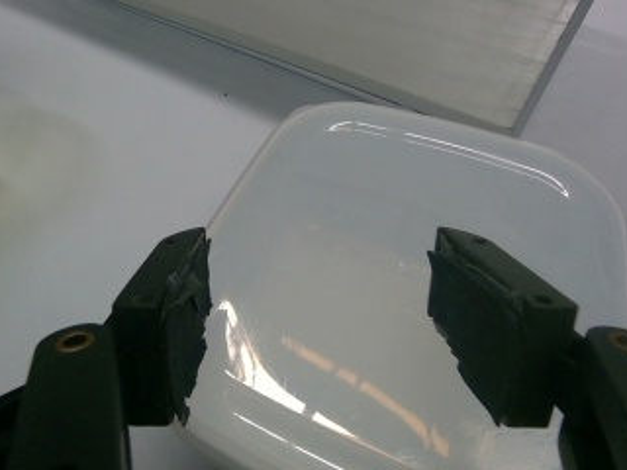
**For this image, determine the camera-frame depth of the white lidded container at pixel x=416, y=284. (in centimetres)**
about 18.6 centimetres

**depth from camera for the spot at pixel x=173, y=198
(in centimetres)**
about 21.2 centimetres

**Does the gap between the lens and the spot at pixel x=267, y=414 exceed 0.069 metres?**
yes

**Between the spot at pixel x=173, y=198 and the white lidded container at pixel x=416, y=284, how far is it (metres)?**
about 0.125 metres

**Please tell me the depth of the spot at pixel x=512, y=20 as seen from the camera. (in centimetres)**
about 28.1 centimetres

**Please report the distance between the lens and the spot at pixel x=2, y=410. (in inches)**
about 2.4 inches

